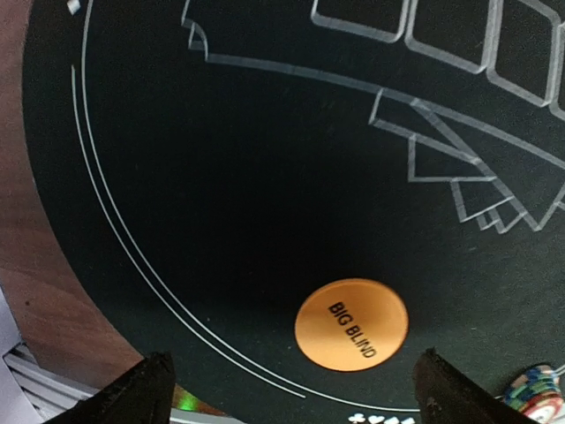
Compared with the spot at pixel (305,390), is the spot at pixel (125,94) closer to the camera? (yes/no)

yes

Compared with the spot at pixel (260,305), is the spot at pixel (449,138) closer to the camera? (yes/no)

yes

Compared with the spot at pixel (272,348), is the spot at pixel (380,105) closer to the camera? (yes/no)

yes

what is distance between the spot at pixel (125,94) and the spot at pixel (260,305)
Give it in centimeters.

10.7 centimeters

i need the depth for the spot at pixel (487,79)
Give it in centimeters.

8.8 centimeters

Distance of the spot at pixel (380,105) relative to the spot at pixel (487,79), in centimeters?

4.7 centimeters

